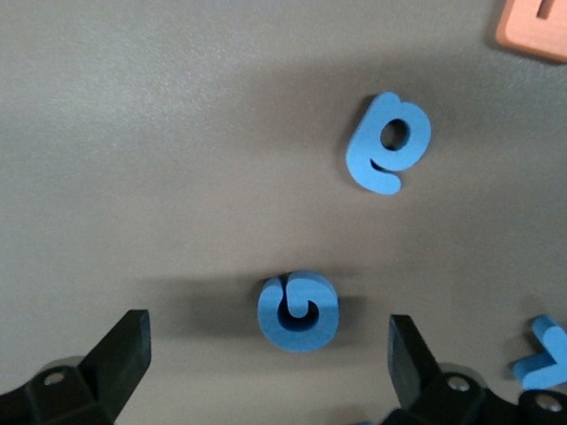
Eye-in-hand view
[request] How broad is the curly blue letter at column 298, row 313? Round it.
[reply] roughly 3 cm
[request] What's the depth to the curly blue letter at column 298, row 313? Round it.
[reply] roughly 16 cm
